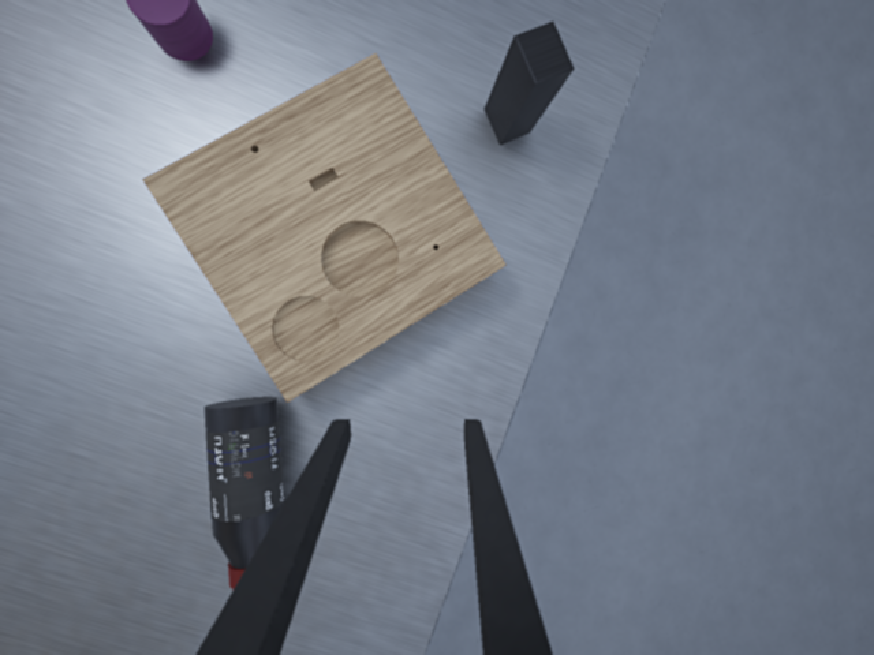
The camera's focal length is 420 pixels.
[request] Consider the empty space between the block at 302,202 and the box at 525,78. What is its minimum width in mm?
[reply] 58
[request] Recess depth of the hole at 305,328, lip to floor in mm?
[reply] 4
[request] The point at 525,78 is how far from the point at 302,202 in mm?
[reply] 160
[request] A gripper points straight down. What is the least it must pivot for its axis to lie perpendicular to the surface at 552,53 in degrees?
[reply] 0
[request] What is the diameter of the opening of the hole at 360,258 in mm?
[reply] 51
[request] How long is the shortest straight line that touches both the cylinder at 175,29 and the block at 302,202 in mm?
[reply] 78
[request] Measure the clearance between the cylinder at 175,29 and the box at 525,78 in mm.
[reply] 205
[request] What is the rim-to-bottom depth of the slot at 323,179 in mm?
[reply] 6
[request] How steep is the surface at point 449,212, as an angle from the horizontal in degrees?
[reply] 0
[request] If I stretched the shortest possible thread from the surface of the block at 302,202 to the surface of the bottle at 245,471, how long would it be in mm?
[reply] 9
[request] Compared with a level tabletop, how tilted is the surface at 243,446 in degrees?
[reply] 17
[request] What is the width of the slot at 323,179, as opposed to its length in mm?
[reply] 8
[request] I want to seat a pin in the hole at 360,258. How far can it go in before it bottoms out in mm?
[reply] 8
